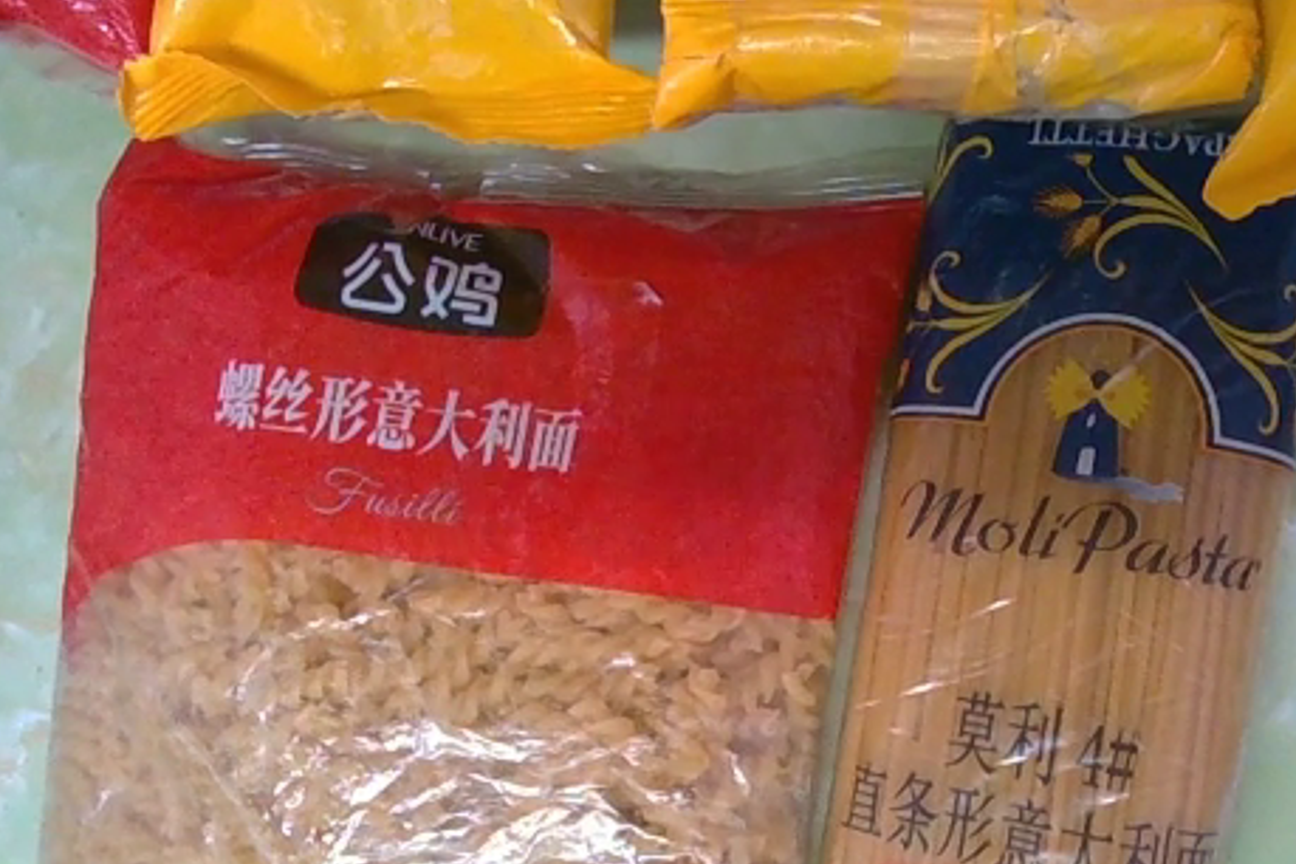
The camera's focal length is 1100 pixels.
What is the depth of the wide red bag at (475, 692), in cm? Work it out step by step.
True size: about 16.3 cm
Endpoints: (67, 652), (820, 727)
Size in the image = sqrt((820 - 67)^2 + (727 - 652)^2) = 757 px
Distance from the camera = focal length * true size / size in the image = 1100 * 16.3 / 757 = 23.7 cm
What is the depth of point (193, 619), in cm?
22.4
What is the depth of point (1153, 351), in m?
0.20
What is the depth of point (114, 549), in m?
0.23
